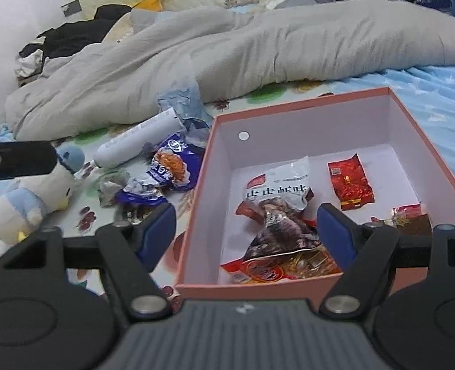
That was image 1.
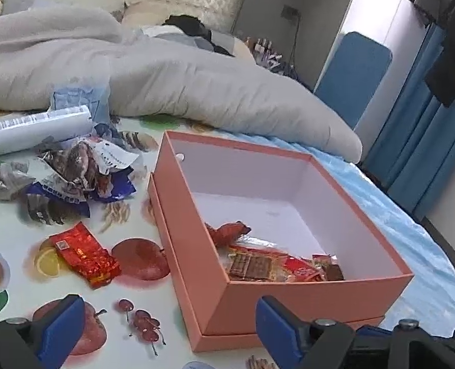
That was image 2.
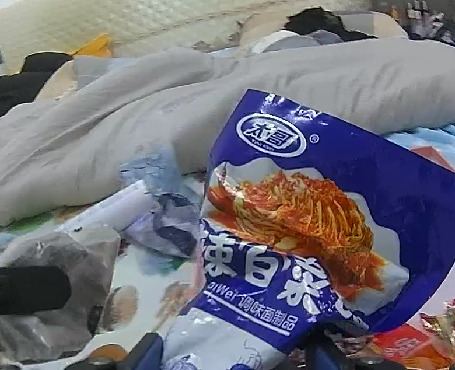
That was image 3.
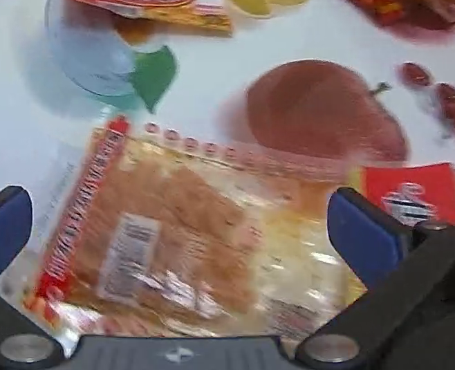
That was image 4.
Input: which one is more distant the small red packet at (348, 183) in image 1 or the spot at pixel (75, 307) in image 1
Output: the small red packet at (348, 183) in image 1
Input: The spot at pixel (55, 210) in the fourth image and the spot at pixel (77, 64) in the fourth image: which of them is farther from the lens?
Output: the spot at pixel (77, 64) in the fourth image
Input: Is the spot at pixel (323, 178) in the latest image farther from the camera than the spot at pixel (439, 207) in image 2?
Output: no
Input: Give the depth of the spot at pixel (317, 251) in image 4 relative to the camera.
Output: 20.7cm
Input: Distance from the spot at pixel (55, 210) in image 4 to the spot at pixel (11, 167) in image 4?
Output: 2.8cm
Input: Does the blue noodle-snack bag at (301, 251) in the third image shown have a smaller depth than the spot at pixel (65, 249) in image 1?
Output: no
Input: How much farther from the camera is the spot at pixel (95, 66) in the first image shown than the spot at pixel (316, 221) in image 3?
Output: 73.3cm
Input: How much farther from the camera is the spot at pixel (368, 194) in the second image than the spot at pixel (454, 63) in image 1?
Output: 31.6cm
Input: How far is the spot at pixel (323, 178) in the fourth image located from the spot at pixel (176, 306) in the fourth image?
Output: 9.2cm
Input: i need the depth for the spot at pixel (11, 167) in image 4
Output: 19.9cm
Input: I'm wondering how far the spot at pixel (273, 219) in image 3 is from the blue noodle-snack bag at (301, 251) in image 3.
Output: 1.5cm
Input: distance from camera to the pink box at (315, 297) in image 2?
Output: 41.8cm
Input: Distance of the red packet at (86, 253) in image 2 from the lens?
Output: 47.2cm
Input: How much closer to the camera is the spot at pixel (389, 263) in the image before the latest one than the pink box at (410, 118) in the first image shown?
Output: 27.2cm
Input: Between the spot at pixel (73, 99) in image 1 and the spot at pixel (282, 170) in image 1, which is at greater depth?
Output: the spot at pixel (73, 99) in image 1
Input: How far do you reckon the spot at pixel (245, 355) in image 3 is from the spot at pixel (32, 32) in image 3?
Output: 212.7cm
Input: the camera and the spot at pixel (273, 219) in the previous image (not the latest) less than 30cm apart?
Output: yes
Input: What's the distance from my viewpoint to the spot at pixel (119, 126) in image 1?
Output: 87.9cm
